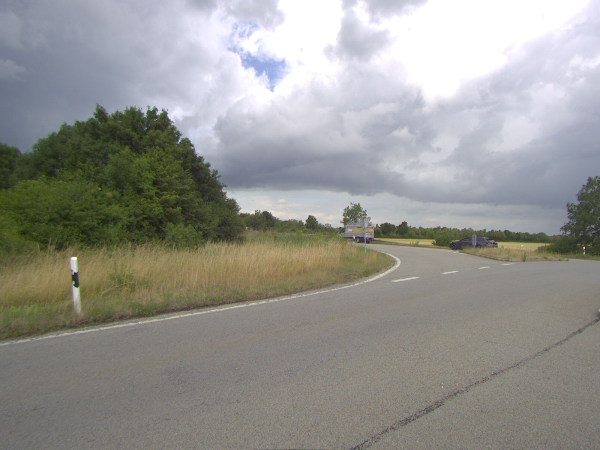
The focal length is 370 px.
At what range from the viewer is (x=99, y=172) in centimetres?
2148

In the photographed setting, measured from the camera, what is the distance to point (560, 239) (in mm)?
39825

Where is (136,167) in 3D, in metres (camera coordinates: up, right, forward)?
(3.24, -9.61, 21.61)

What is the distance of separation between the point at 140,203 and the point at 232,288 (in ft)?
45.2

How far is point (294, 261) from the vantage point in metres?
13.9

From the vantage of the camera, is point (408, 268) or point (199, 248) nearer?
point (408, 268)

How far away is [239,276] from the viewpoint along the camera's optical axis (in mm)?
11319

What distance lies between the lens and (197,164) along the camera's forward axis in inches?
1087

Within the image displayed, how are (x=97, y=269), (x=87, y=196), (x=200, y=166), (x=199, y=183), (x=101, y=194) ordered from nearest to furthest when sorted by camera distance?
(x=97, y=269)
(x=87, y=196)
(x=101, y=194)
(x=200, y=166)
(x=199, y=183)

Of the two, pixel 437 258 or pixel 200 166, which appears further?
pixel 200 166

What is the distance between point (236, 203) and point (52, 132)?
19121 mm

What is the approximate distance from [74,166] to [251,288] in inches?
813

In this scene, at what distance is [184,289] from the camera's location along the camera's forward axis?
8.07m

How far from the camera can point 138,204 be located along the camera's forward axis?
2000 centimetres

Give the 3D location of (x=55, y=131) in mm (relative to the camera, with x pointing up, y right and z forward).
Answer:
(7025, -19150, 28817)

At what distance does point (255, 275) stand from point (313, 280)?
202cm

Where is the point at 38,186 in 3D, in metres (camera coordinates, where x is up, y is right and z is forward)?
(1.82, -12.80, 18.00)

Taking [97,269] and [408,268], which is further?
[408,268]

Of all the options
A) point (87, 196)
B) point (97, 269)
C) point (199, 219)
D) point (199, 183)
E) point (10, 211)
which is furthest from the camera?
point (199, 183)

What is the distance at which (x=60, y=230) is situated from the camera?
1582 centimetres

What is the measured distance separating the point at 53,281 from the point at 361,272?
8.96 m

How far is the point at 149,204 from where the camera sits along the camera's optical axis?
20915 millimetres

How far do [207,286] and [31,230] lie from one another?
914 cm
